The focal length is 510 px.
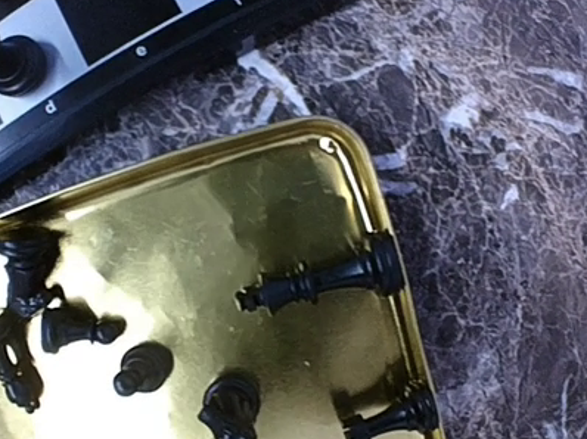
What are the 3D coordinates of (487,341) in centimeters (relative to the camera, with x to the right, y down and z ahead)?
(6.5, 3.9, 15.7)

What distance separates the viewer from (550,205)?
0.514 ft

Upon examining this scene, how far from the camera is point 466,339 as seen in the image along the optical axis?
157 mm

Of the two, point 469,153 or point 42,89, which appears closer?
point 42,89

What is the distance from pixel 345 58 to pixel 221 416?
112 mm

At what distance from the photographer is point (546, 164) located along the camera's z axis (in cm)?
15.6

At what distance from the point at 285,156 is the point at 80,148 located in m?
0.065

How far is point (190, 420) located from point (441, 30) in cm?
15.1

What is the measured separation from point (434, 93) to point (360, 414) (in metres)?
0.105

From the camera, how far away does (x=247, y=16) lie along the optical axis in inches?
5.32

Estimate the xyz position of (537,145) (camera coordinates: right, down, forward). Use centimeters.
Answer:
(8.2, -2.5, 15.6)

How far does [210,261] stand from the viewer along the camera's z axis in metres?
0.151

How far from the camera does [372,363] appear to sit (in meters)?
0.153

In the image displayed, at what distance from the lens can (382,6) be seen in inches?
6.03

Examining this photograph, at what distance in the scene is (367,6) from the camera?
15.3 centimetres

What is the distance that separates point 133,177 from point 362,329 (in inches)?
3.27

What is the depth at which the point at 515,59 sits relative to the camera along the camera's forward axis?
0.155m

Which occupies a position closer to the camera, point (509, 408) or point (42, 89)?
point (42, 89)

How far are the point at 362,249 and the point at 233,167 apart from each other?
0.045 meters

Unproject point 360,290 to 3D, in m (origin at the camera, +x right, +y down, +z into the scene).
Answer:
(0.021, 0.022, 0.153)
